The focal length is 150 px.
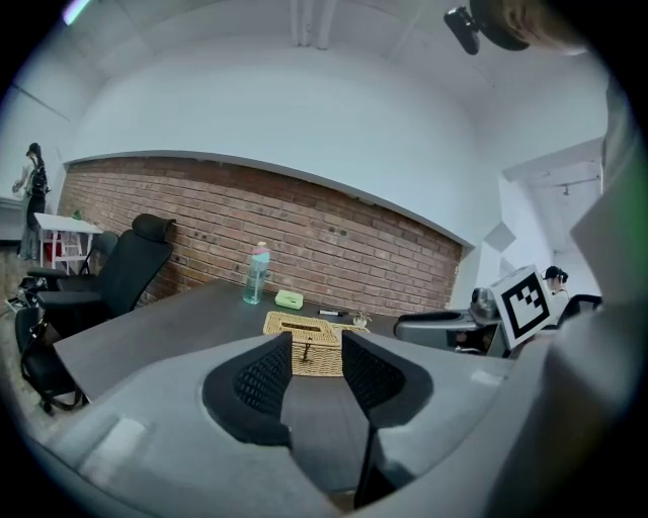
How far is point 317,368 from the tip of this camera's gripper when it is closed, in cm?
29.9

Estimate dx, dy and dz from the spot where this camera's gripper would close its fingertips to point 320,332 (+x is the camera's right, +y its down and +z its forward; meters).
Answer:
(-0.015, 0.143, 0.265)

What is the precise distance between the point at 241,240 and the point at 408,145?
123.0 centimetres

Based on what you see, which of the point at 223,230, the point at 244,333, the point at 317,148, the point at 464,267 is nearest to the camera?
the point at 244,333

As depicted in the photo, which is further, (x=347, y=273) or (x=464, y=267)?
(x=464, y=267)

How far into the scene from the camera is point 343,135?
0.74 metres

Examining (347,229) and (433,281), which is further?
(433,281)

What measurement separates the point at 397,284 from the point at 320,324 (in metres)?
0.76

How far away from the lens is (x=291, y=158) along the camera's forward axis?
0.71 m

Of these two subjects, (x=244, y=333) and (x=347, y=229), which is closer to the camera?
(x=244, y=333)

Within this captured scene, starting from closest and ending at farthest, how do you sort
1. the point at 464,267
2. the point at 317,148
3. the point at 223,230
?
the point at 317,148 → the point at 223,230 → the point at 464,267

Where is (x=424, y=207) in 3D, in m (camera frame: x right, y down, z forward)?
(0.644, -0.315, 0.839)

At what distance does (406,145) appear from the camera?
80.4 cm

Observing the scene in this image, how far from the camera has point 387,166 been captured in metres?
0.79

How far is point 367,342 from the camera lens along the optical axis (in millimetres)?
93

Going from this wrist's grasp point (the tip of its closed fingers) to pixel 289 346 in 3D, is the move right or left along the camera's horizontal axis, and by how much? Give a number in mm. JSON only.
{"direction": "left", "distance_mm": 33}

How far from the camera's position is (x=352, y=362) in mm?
97

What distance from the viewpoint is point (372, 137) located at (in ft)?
2.52

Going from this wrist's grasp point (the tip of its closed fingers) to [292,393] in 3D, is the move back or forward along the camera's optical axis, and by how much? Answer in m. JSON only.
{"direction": "forward", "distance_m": 0.140}

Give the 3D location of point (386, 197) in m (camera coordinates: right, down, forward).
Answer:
(0.357, -0.339, 0.795)

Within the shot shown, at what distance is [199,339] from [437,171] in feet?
4.92

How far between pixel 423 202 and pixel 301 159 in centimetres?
78.1

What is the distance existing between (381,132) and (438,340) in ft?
3.68

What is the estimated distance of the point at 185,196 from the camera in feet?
2.46

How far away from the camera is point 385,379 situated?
0.212 feet

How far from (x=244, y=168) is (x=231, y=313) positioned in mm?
826

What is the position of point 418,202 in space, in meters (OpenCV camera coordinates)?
(0.594, -0.341, 0.831)
